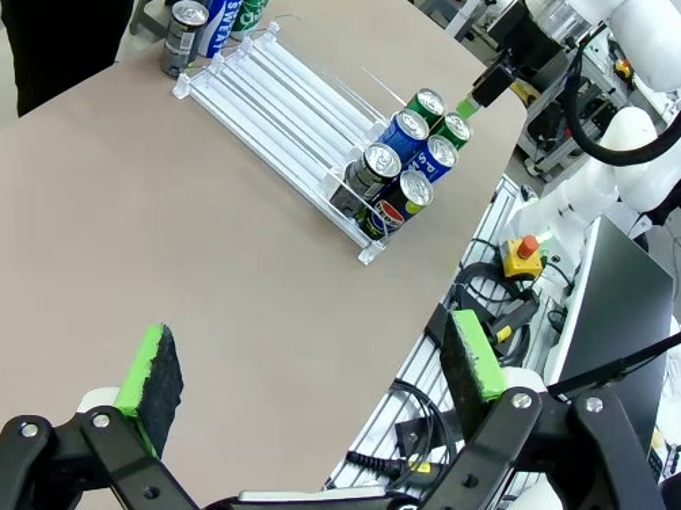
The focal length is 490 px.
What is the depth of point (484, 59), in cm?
277.6
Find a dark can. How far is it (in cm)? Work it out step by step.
Location: (376, 168)
Opposite edges: (349, 164), (378, 193)
Apparent span = sqrt((378 - 349)^2 + (193 - 164)^2) = 41 px
Real span ≈ 5.3 cm
Depth = focal length * real span / apparent span = 490 * 5.3 / 41 = 63.3 cm
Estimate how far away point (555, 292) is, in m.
0.971
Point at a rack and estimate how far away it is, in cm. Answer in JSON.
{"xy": [304, 121], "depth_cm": 76.7}
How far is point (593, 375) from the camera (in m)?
0.637
